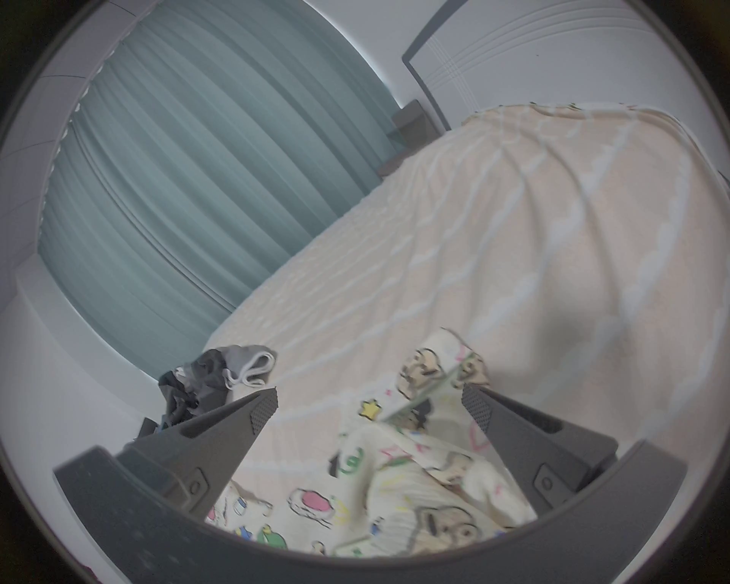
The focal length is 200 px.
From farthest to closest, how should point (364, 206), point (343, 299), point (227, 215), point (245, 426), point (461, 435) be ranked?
point (227, 215), point (364, 206), point (343, 299), point (461, 435), point (245, 426)

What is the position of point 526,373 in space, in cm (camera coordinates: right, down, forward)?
(12.0, 6.0, 11.5)

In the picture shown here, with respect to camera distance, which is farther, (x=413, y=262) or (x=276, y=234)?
(x=276, y=234)

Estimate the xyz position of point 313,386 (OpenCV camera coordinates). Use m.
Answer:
(-0.073, 0.138, 0.266)

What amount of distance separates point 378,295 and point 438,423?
0.207m

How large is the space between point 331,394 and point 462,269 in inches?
8.92

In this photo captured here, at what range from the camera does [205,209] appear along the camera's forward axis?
94.8 cm

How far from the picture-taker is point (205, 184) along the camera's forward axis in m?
0.880

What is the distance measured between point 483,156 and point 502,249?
0.161 metres

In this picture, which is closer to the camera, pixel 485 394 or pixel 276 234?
pixel 485 394

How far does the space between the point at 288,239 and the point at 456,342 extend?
1218 mm

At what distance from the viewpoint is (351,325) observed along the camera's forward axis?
30.7 centimetres

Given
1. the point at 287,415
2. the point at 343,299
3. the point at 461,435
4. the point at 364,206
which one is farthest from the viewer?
the point at 364,206

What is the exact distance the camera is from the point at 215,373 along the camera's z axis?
0.444m

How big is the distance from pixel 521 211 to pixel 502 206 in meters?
0.030

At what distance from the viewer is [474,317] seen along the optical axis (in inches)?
6.96

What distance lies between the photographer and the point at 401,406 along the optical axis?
0.166 meters

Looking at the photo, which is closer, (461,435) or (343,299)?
(461,435)

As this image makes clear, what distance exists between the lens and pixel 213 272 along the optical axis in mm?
1139

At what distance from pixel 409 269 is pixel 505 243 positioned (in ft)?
0.483

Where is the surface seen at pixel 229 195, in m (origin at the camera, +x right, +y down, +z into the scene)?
(-0.803, -0.571, 0.956)

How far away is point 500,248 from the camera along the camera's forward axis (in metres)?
0.177

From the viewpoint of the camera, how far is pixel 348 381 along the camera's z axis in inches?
9.23
